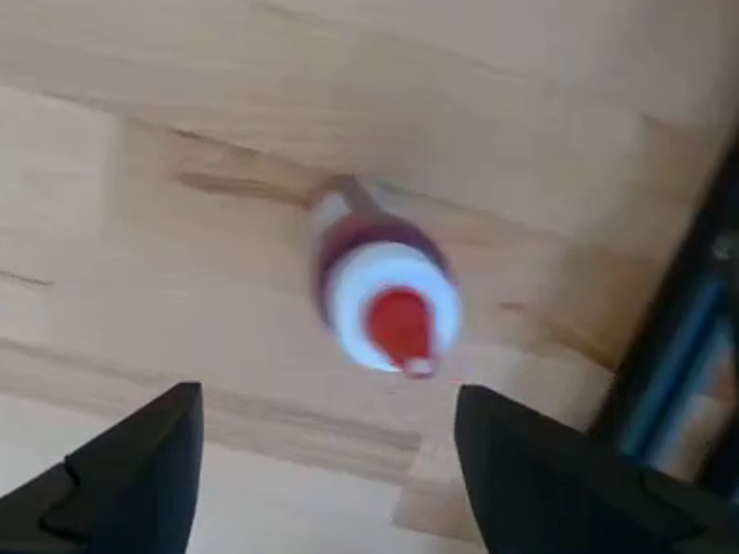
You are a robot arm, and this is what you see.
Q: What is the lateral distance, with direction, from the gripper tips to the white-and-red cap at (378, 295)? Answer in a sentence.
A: The side offset from the fingertips to the white-and-red cap at (378, 295) works out to 0.011 m to the right.
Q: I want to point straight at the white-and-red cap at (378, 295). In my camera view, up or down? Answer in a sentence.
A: Per the wrist feed, pointing the jaws at the white-and-red cap at (378, 295) needs a move up.
